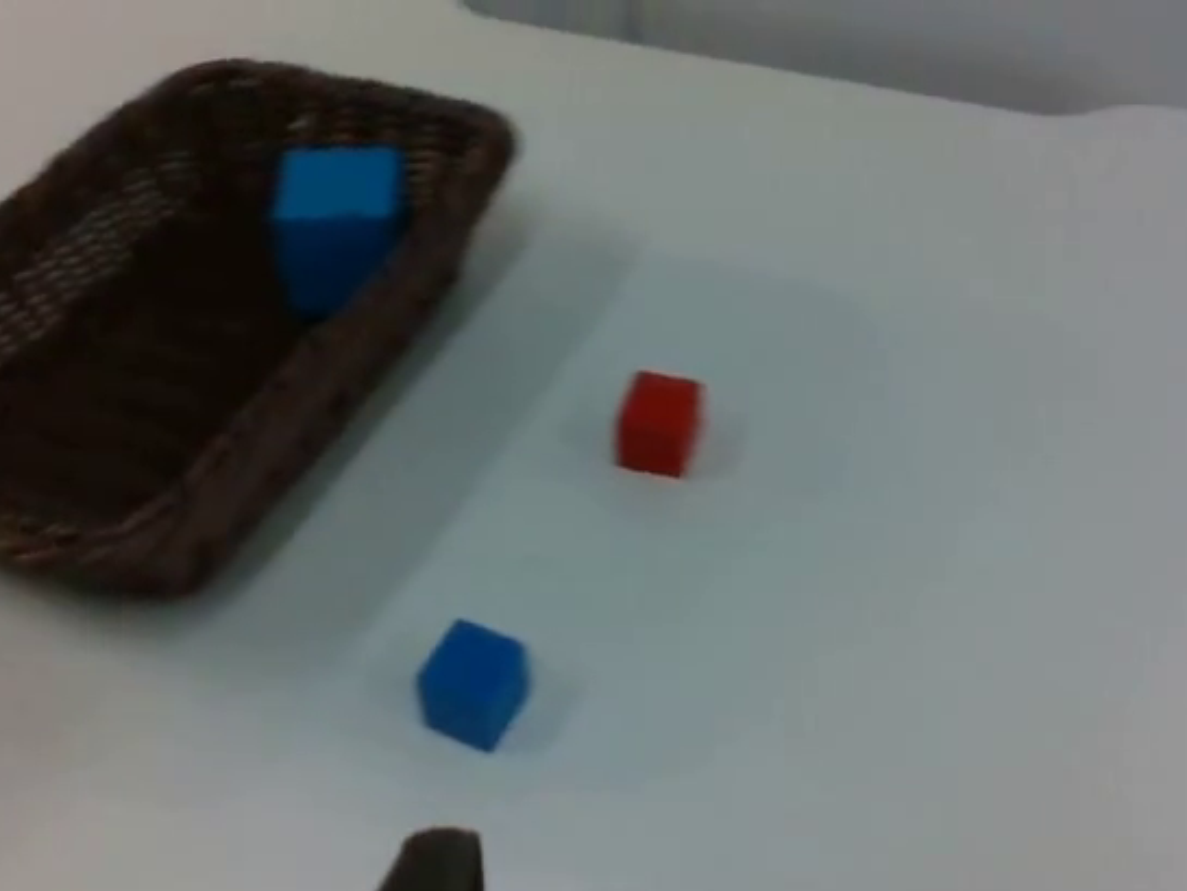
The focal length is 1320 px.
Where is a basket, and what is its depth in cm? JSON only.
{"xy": [83, 545], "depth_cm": 45.2}
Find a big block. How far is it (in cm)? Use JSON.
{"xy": [338, 216], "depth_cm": 57.3}
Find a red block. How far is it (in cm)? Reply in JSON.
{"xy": [661, 419], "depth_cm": 54.1}
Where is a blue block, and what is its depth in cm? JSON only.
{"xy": [473, 685], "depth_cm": 45.8}
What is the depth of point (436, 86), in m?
0.777
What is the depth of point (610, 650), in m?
0.500
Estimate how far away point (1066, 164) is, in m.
0.697
